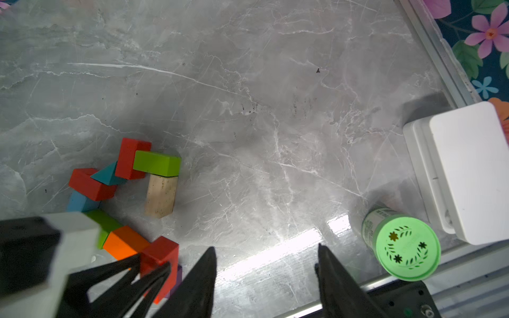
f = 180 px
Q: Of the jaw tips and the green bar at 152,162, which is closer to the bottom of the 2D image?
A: the jaw tips
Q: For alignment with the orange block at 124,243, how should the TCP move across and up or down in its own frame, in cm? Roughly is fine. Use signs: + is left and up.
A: [+22, -16]
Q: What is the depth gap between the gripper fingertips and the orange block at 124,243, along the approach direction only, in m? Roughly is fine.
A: 0.13
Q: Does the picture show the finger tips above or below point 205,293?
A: above
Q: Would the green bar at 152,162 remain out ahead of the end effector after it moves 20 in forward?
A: no
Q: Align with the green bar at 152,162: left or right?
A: left
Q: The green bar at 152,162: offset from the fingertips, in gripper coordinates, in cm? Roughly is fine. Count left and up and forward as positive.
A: [+17, -5, +18]
